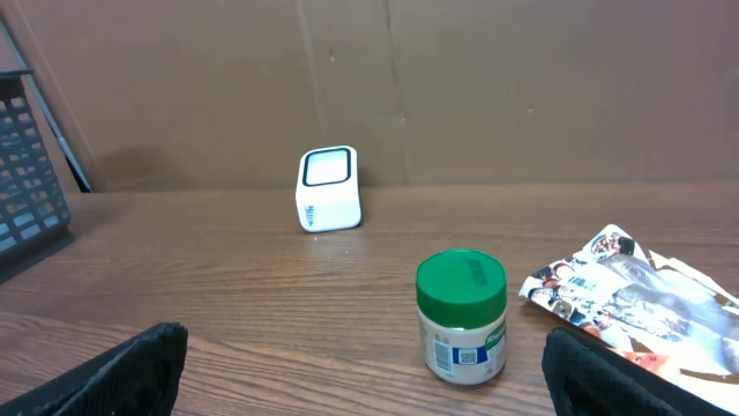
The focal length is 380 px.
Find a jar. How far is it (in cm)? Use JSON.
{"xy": [460, 275], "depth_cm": 27.6}
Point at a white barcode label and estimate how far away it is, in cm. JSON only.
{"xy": [442, 350], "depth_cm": 27.2}
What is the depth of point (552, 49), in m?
0.50
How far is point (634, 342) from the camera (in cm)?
27.1
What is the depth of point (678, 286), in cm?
32.0
